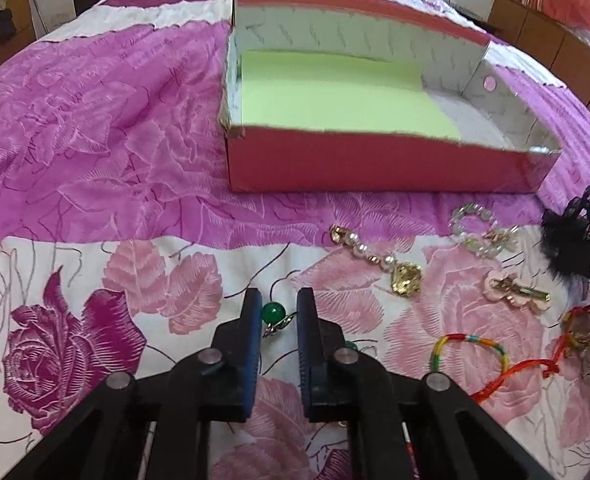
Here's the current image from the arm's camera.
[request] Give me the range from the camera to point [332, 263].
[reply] That's 0.149 m.
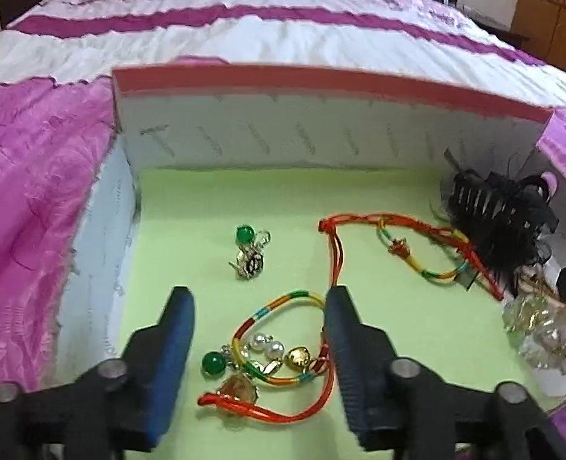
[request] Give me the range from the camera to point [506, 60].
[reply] That's 0.718 m.
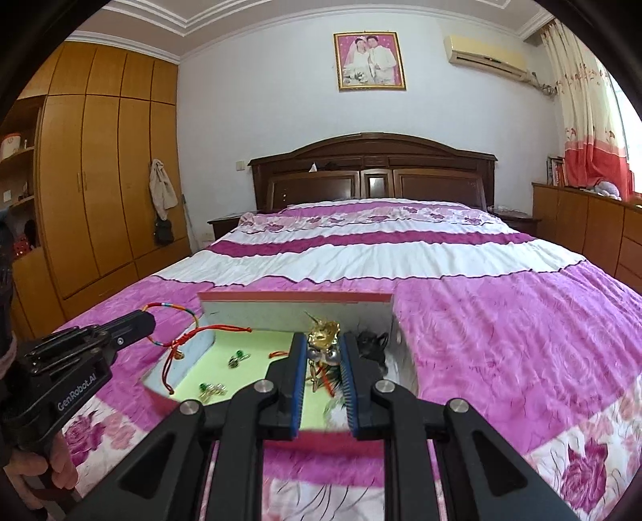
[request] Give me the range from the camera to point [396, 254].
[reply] That's 0.661 m.
